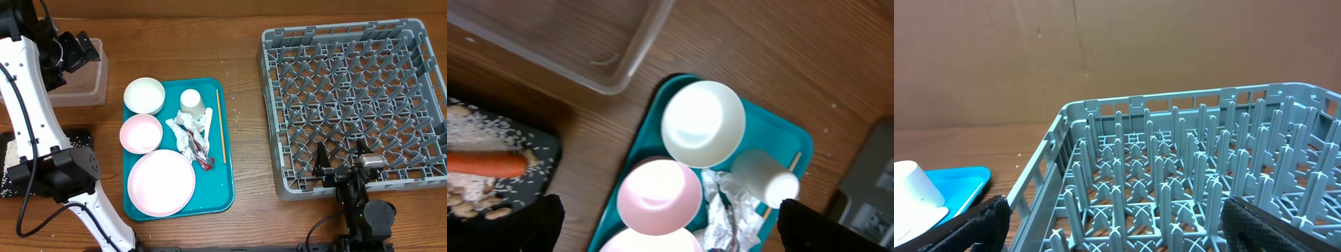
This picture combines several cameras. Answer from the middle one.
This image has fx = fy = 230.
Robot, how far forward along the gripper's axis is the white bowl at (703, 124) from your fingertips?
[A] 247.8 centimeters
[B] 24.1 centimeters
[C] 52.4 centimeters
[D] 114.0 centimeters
B
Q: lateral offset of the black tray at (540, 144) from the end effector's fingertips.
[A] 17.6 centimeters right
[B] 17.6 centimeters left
B
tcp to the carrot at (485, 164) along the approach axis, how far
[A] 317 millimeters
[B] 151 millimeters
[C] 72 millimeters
B
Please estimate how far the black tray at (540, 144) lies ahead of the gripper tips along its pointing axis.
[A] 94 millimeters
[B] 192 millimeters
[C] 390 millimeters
B
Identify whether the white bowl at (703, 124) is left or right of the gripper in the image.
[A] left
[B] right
B
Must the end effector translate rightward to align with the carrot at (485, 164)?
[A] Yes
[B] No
B
